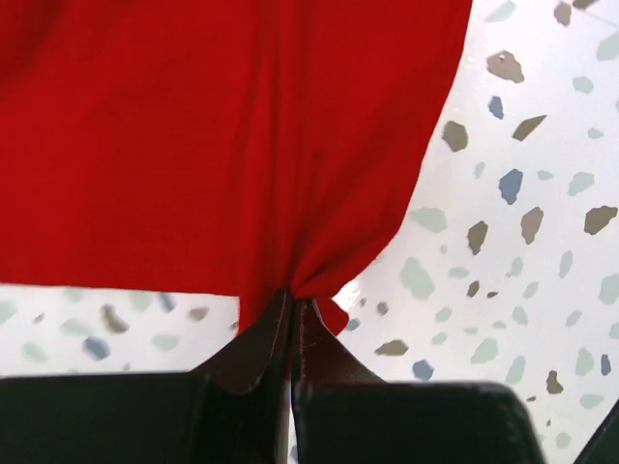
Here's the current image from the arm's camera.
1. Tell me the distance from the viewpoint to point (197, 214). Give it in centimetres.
~18.5 centimetres
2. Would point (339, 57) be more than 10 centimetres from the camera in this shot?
yes
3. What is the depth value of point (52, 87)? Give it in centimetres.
~16.0 centimetres
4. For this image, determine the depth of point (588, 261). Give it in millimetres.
~216 millimetres
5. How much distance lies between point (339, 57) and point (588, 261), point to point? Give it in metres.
~0.181 metres
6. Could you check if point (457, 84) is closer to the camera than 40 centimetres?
yes
